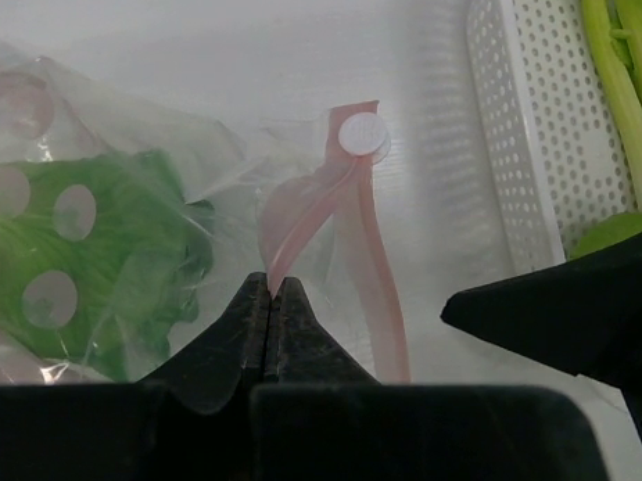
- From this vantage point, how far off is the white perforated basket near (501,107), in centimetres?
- 36.2 cm from the camera.
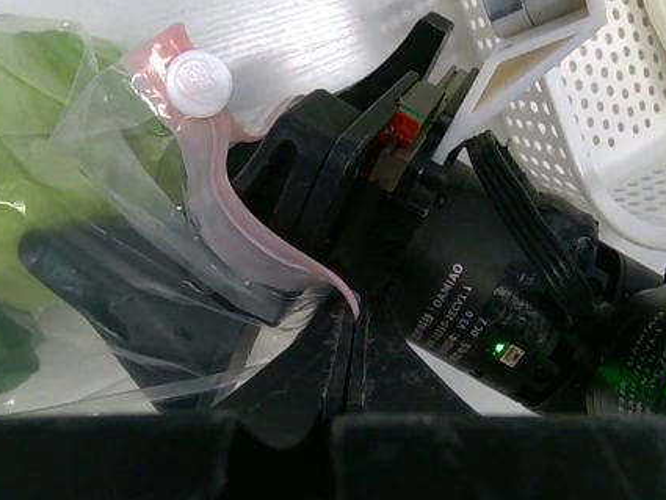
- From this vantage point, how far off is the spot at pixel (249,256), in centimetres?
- 15.0 cm from the camera.
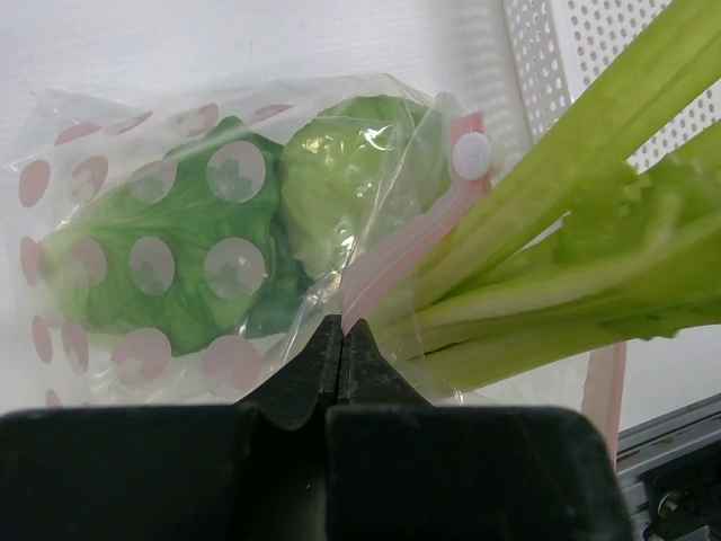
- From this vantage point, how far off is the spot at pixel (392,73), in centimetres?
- 32.0 cm from the camera.
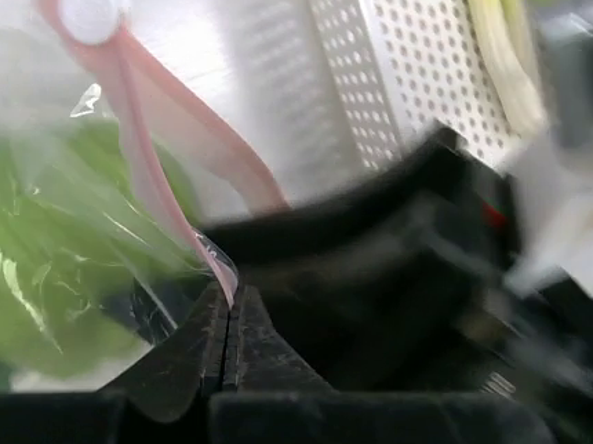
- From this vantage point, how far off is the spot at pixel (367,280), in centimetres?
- 14.0 cm from the camera.
